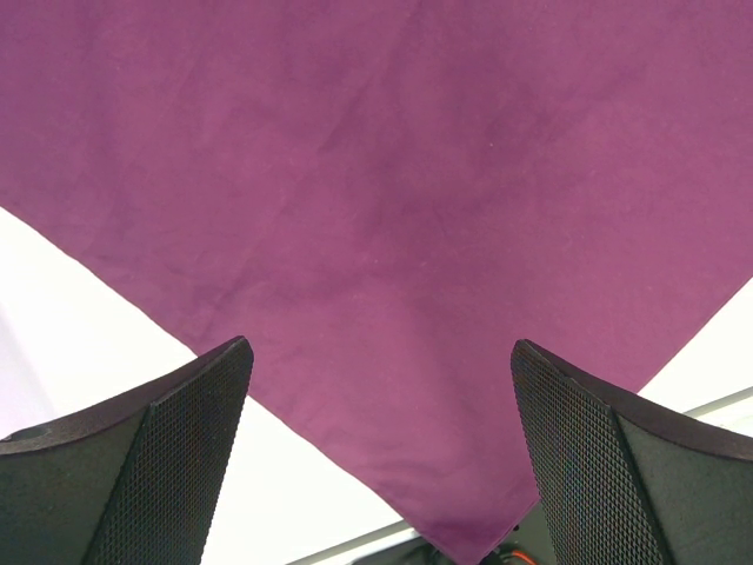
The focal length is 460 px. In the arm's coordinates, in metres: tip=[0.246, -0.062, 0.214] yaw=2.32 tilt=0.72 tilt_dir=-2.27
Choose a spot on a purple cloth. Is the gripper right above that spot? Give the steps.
Purple cloth: at (385, 191)
Where the gripper would land: (413, 274)
Offset right in the picture ≈ -0.021 m
Offset up in the picture ≈ 0.062 m
Picture right, in the arm's axes = (cos(yaw), sin(yaw)) = (cos(2.32), sin(2.32)) = (-0.681, 0.732)
Picture up, in the arm's axes = (-sin(yaw), cos(yaw)) = (-0.732, -0.681)
Move = offset right × picture right + offset up × picture up = -0.021 × (-0.681, 0.732) + 0.062 × (-0.732, -0.681) = (-0.031, -0.058) m
Target = tip + move = (0.246, -0.062) + (-0.031, -0.058) = (0.215, -0.120) m
Length of the move = √((-0.031)² + (-0.058)²) = 0.066 m
Lined up (within 0.02 m)? 0.066 ≥ 0.02, so no
